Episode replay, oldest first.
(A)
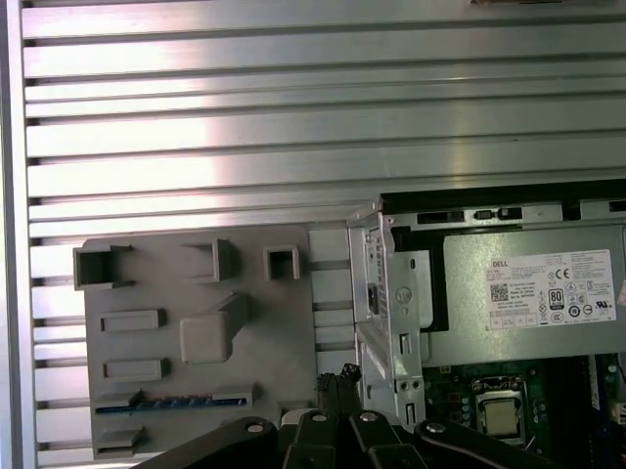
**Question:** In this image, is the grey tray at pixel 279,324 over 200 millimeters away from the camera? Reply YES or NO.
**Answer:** YES

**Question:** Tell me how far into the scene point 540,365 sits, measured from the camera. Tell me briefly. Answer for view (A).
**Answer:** It's 365 millimeters away.

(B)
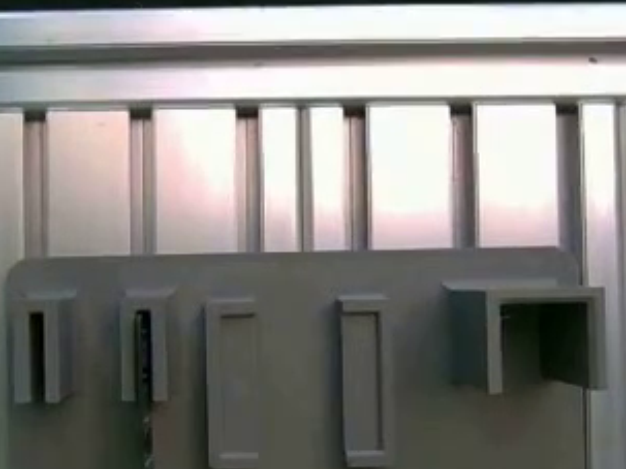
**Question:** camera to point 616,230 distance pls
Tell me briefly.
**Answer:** Estimated at 321 millimeters.

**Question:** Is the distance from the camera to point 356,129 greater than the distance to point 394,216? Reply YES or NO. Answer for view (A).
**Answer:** YES

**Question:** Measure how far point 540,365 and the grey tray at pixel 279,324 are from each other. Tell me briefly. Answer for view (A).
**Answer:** Close to 252 millimeters.

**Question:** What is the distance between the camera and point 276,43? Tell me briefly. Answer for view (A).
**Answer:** It's about 388 millimeters away.

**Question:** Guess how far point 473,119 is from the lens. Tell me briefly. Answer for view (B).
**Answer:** Roughly 316 millimeters from the viewpoint.

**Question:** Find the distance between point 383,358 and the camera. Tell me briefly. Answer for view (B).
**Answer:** Somewhere near 288 millimeters.

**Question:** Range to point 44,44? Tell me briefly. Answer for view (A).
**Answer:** Depth: 387 millimeters.

